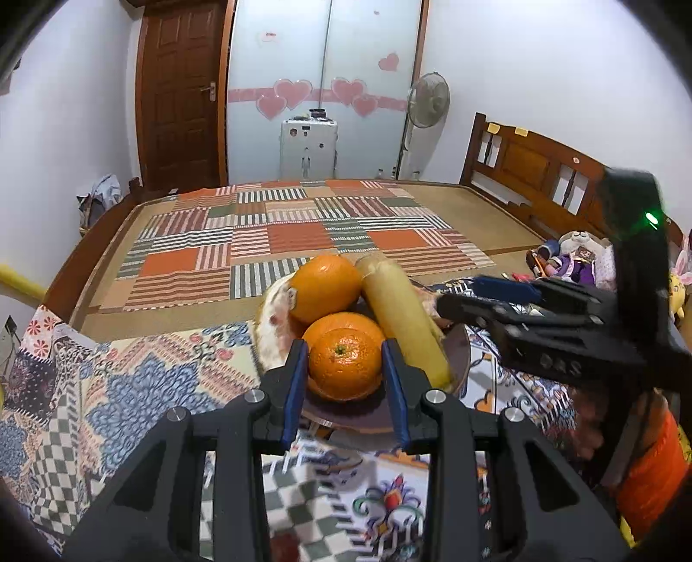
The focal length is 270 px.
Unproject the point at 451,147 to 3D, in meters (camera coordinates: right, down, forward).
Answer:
(0.751, -0.938, 1.633)

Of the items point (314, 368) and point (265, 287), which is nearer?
point (314, 368)

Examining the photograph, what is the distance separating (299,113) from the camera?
5.499 ft

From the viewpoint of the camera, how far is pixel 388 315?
18.4cm

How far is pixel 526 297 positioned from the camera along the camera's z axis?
0.17 metres

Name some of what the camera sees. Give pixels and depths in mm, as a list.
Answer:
- cloth-covered table [130,389]: 169 mm
- dark round plate [461,355]: 218 mm
- striped patchwork mat [294,242]: 749 mm

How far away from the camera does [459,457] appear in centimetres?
5.3

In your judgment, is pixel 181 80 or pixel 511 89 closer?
pixel 511 89

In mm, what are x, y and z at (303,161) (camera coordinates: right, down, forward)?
(-279, -754, 1581)

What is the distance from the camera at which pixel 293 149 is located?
1.52 m

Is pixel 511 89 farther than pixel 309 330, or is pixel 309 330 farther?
pixel 511 89

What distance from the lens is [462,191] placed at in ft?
4.79

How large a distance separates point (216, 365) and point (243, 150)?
1.93 metres

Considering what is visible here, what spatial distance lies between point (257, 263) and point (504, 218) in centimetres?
121.1

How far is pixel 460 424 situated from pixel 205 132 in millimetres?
2685

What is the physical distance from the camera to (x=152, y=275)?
56.6 cm

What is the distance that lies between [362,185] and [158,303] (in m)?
1.03

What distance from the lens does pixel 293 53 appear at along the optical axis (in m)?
1.37
